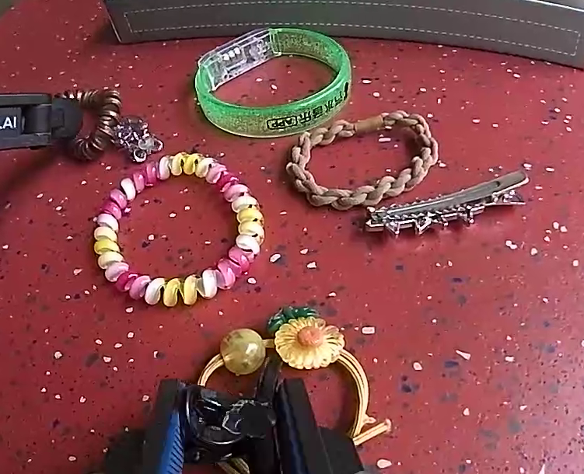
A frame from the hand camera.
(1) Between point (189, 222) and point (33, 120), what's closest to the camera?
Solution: point (33, 120)
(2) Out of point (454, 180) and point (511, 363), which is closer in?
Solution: point (511, 363)
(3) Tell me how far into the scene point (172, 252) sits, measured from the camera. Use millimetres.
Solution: 171
